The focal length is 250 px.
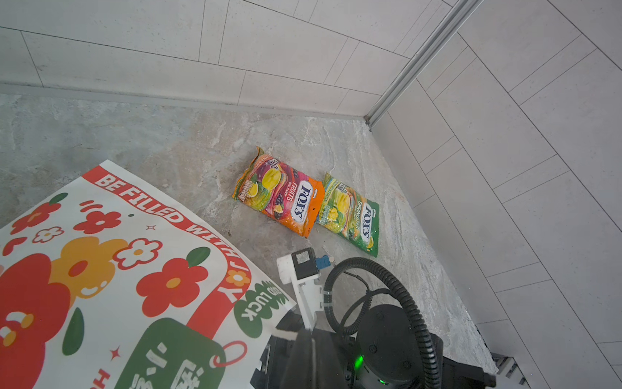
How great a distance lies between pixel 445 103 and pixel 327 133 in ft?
1.043

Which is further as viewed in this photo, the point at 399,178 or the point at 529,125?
the point at 399,178

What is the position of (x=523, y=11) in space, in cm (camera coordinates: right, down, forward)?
(43.5, -35.1, 51.3)

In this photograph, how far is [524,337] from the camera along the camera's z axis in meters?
0.559

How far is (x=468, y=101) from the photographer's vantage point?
1.987 ft

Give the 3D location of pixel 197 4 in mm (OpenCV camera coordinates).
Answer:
(-183, -286, 398)

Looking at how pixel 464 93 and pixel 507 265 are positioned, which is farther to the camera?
pixel 464 93

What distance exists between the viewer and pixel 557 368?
0.520 meters

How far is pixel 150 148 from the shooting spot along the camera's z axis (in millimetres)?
423

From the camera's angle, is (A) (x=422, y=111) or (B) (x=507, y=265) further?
(A) (x=422, y=111)

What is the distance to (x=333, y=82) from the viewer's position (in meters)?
0.654

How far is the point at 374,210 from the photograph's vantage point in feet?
1.920

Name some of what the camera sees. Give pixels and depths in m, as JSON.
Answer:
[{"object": "orange-pink pouch", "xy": [280, 197], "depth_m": 0.468}]

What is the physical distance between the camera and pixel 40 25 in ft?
1.137

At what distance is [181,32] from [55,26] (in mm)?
162

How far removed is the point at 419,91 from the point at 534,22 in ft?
0.821

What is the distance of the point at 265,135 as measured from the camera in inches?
22.15

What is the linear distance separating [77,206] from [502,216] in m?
0.762
